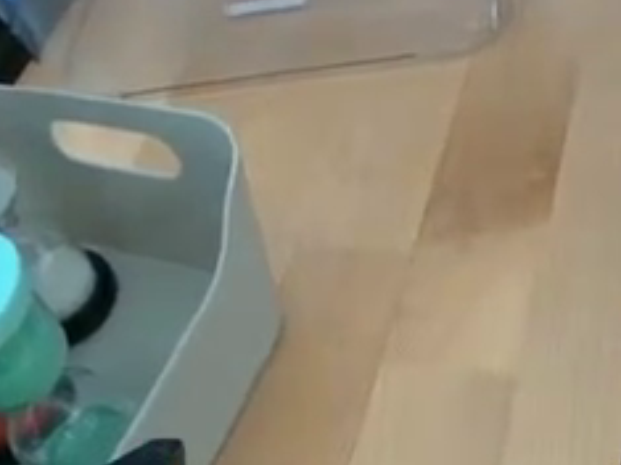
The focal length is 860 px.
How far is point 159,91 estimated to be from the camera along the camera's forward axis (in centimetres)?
43.6

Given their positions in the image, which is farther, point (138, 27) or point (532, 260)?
point (138, 27)

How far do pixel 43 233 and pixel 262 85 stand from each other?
125mm

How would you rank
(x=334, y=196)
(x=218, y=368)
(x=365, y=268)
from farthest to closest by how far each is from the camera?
1. (x=334, y=196)
2. (x=365, y=268)
3. (x=218, y=368)

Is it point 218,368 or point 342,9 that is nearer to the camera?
point 218,368

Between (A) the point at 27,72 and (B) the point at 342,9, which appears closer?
(B) the point at 342,9

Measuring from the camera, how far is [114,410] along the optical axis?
0.952ft

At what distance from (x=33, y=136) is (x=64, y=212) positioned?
3.9 cm

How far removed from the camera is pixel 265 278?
0.961 feet

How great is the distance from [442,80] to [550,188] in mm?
82

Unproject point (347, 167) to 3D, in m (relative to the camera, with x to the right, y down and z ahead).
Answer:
(0.016, -0.026, 0.365)

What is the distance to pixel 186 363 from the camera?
0.252m

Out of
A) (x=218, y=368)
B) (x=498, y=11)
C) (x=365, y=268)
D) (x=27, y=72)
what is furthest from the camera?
(x=27, y=72)

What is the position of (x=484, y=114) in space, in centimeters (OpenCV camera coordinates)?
(7.3, -4.9, 36.7)

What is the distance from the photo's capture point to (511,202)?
0.331 m

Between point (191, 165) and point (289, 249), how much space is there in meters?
0.063

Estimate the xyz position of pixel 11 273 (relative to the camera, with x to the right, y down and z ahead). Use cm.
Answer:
(-7.8, 1.1, 22.5)

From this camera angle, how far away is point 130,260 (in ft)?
1.173

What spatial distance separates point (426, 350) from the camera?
0.296m

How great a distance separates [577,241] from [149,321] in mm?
165

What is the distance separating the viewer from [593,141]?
1.121ft

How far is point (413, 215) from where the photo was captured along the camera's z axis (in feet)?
1.113

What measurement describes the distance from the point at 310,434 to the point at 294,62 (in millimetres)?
194
